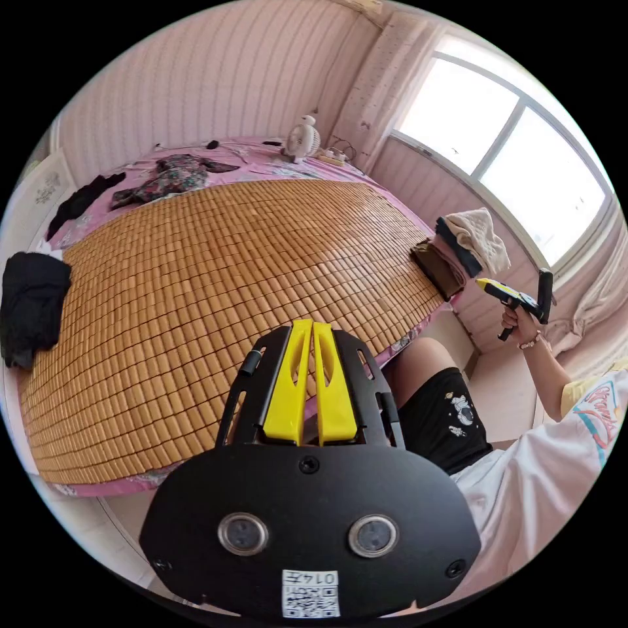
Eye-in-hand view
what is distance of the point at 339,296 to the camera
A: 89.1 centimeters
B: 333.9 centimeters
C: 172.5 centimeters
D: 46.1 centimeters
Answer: D
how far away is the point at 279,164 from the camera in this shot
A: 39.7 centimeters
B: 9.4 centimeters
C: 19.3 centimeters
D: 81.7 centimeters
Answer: D
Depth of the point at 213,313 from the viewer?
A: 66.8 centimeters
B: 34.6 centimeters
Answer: B
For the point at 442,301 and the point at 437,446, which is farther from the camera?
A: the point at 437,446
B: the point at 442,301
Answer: B
